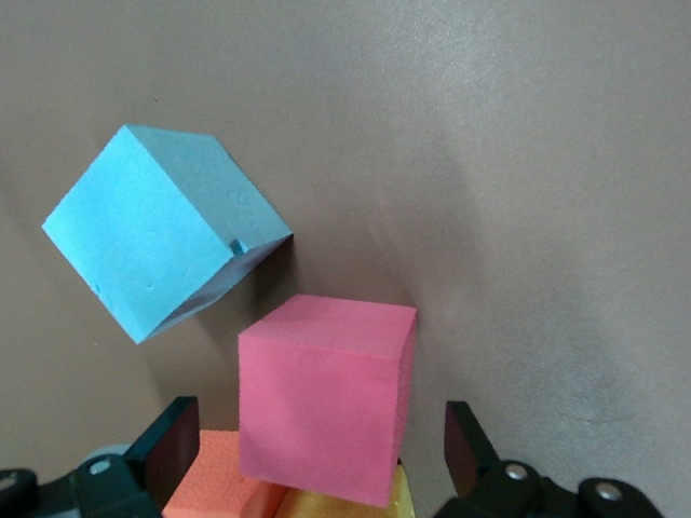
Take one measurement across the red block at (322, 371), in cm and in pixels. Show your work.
Physical size ≈ 8.0 cm
Opposite edges: (309, 490), (331, 298)
Size in pixels = √((331 - 309)² + (490 - 298)²) = 193 px
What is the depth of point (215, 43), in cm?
19.3
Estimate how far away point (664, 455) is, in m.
0.182
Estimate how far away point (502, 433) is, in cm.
19.8
